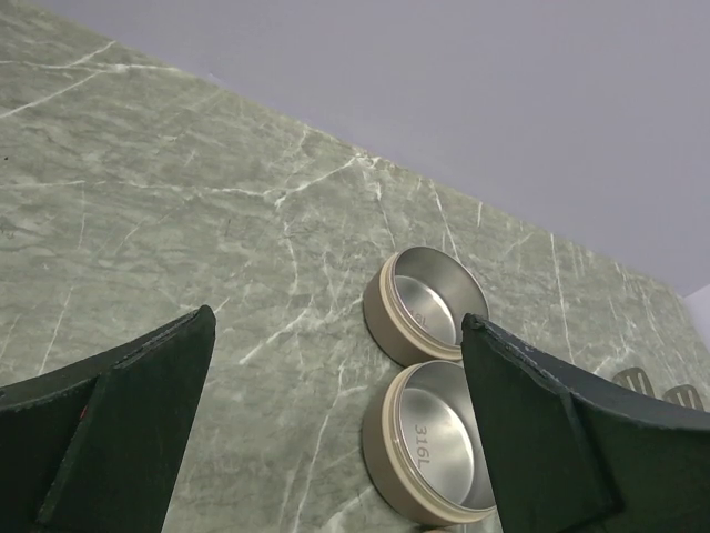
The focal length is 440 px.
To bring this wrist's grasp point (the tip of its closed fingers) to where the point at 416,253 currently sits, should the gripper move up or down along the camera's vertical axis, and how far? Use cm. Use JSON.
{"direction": "up", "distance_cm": 3.3}

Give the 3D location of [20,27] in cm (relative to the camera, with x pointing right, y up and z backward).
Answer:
(-32.0, 23.3, -41.4)

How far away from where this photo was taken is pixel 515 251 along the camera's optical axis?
616 mm

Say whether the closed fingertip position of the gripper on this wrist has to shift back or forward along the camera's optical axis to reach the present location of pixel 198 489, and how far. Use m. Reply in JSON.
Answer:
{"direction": "forward", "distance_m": 0.117}

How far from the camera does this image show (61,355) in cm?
27.2

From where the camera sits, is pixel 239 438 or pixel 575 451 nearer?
pixel 575 451

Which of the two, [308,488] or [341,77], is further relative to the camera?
[341,77]

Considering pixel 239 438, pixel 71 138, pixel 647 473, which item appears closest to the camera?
pixel 647 473

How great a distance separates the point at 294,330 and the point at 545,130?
0.44 metres

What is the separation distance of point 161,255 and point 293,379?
0.473 ft

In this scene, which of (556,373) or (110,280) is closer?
(556,373)

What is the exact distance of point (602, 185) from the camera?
64.3cm

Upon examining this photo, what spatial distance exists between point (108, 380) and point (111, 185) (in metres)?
0.33

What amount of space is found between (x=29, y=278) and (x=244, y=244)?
0.528 feet

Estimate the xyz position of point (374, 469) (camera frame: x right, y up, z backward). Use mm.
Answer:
(15, -144, -312)

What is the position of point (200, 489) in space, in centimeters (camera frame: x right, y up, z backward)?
(-9.5, -13.6, -26.6)

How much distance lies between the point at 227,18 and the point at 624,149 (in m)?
0.54

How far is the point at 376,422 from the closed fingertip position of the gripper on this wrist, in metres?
0.19

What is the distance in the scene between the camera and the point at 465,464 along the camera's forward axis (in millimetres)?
359

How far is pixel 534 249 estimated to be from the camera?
0.65m

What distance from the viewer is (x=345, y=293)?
417 millimetres

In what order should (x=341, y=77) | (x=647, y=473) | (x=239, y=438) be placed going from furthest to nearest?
(x=341, y=77)
(x=239, y=438)
(x=647, y=473)

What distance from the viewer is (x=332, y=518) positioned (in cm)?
29.4

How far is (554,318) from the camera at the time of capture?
565 mm

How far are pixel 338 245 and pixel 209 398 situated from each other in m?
0.21

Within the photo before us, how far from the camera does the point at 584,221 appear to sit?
2.285ft

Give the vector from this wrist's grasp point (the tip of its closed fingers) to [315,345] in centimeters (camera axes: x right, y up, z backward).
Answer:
(-2.6, -4.7, -21.7)
